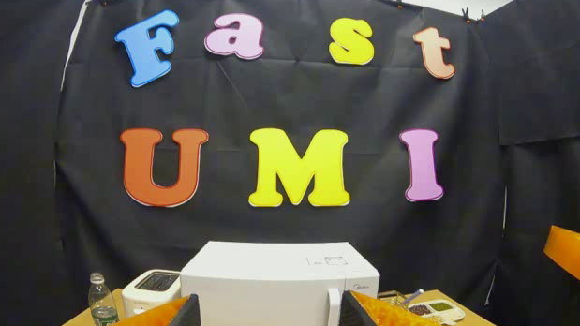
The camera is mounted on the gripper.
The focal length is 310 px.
Q1. Estimate the distance that separates the spot at (246, 33) and the spot at (142, 57). Give it in centimeters. Use a full sentence.
A1. The distance of the spot at (246, 33) from the spot at (142, 57) is about 40.4 cm.

Q2. In three-dimensional space, how far apart are the spot at (498, 45) and the spot at (297, 318) (centimeters)? Use a full sentence.
A2. The real-world distance between the spot at (498, 45) and the spot at (297, 318) is approximately 139.9 cm.

Q3. Checking: how far is the spot at (311, 38) from the spot at (313, 226) (centimeters)? Use a full sentence.
A3. The vector from the spot at (311, 38) to the spot at (313, 226) has a length of 77.5 cm.

Q4. How much distance separates the camera from the spot at (142, 57) (centimeters)? Use a full sentence.
A4. In this image, the depth of the spot at (142, 57) is roughly 94.5 cm.

Q5. does the spot at (311, 38) sit further than 200 cm away from the lens
Write 1 for yes and 0 for no.
A5. 0

Q6. How much distance separates the camera from the spot at (313, 226) (centimeters)? Use a full sentence.
A6. The camera is separated from the spot at (313, 226) by 97.7 cm.

Q7. Taking the spot at (297, 318) as the closer one, how much farther is the spot at (246, 33) (centimeters)? Use a full sentence.
A7. From the camera, the spot at (246, 33) is more distant than the spot at (297, 318) by 51.3 cm.

